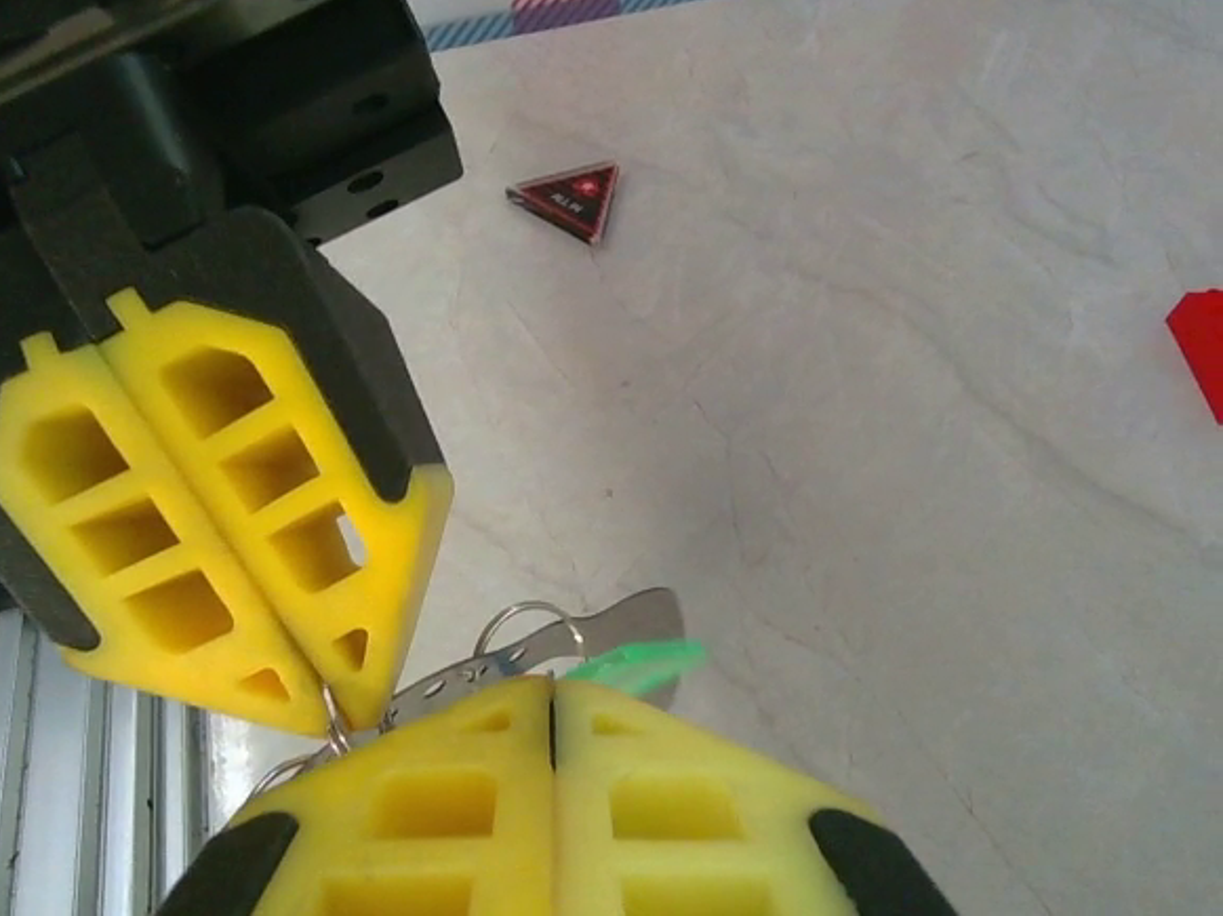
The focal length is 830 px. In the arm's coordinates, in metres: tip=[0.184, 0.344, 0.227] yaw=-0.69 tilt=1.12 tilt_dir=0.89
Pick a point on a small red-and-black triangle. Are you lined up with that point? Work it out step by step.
Small red-and-black triangle: at (571, 201)
Going straight down, the gripper lands: below the image
Error right in the image ≈ 0.010 m
Error up in the image ≈ 0.347 m
Image right, in the arm's axes = (cos(yaw), sin(yaw)) = (cos(-0.69), sin(-0.69)) = (0.771, -0.637)
Image up, in the arm's axes = (-sin(yaw), cos(yaw)) = (0.637, 0.771)
Move = error right × image right + error up × image up = 0.010 × (0.771, -0.637) + 0.347 × (0.637, 0.771) = (0.229, 0.261) m
Target = tip + move = (0.184, 0.344) + (0.229, 0.261) = (0.413, 0.605) m
Length of the move = √(0.229² + 0.261²) = 0.347 m
Lined up (within 0.02 m)? 0.347 ≥ 0.02, so no
